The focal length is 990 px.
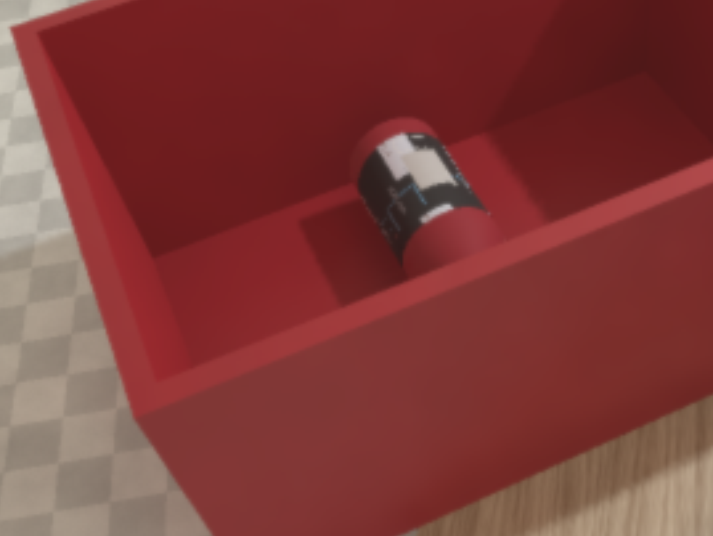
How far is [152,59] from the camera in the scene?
0.557 m

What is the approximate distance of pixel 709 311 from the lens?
1.489 feet

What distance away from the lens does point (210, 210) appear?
0.639 metres

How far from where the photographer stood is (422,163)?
0.579 m

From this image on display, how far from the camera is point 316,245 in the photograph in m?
0.633

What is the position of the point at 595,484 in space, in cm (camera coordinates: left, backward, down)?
(-12.3, -49.2, 11.1)

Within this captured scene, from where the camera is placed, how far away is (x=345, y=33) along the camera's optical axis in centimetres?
58.7

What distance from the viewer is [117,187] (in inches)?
23.74

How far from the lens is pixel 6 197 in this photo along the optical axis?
2.352ft

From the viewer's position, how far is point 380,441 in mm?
427
